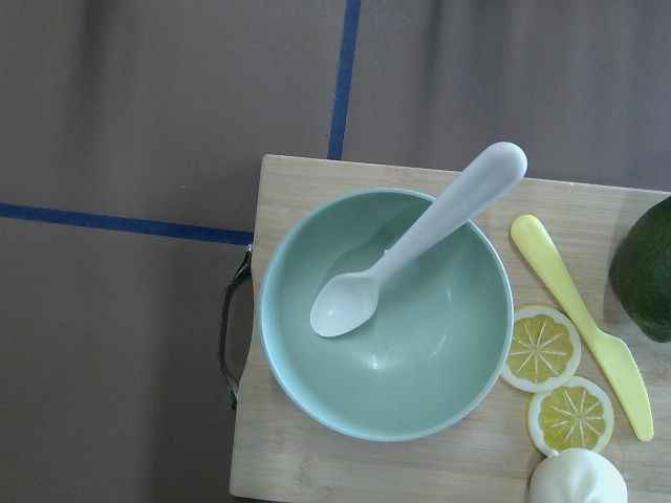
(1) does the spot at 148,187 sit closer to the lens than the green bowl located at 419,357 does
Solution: No.
